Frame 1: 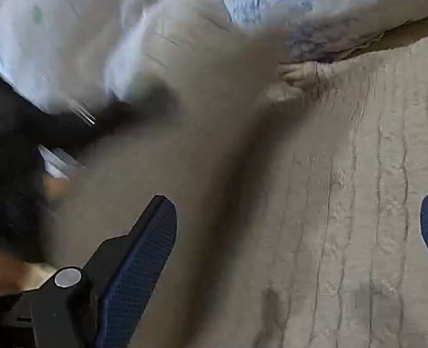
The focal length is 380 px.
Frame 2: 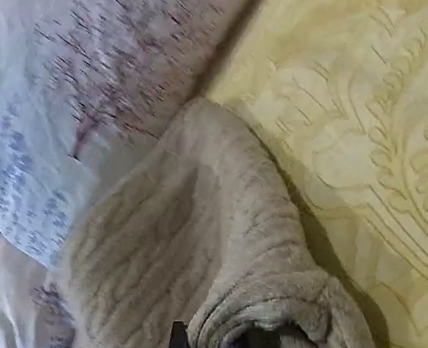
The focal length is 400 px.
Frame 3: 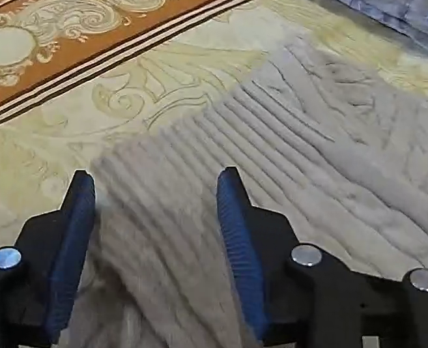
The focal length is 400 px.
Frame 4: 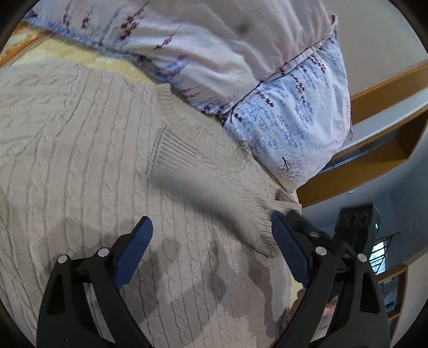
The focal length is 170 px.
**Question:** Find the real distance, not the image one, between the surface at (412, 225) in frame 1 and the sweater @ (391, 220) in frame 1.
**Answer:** 0.011 m

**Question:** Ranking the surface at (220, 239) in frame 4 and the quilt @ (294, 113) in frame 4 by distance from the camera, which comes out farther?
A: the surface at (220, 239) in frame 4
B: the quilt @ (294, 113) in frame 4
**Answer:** B

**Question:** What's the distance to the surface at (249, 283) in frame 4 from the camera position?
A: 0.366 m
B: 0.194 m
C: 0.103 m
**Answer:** B

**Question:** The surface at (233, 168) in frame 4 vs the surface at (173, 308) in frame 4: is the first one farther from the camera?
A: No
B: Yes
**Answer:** B

